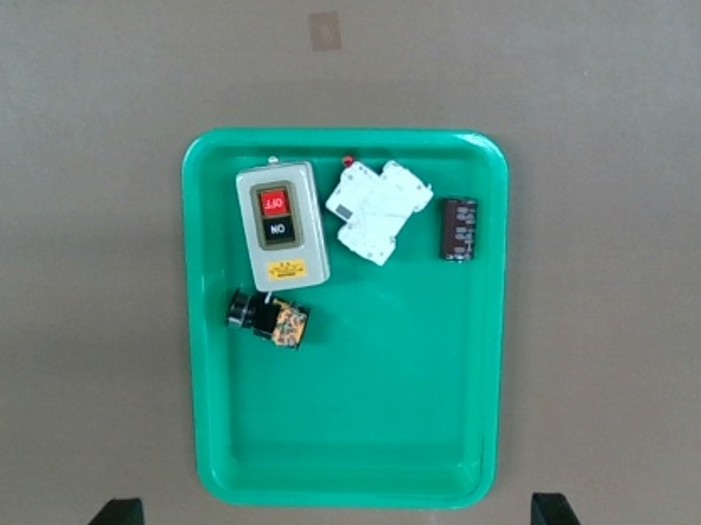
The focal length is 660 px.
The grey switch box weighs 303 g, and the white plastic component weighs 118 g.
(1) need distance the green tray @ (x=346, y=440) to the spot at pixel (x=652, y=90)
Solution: Straight line: 0.404 metres.
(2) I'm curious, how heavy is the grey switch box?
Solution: The grey switch box weighs 303 g.
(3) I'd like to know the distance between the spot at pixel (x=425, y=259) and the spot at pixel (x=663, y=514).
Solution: It comes to 0.334 metres.
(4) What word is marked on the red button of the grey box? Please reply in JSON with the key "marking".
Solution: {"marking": "OFF"}
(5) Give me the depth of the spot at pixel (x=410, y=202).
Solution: Close to 0.518 metres.
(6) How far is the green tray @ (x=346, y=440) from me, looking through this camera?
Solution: Maybe 0.601 metres.
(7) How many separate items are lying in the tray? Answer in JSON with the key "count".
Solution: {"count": 4}
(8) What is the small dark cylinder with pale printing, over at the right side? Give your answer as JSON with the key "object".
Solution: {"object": "capacitor"}
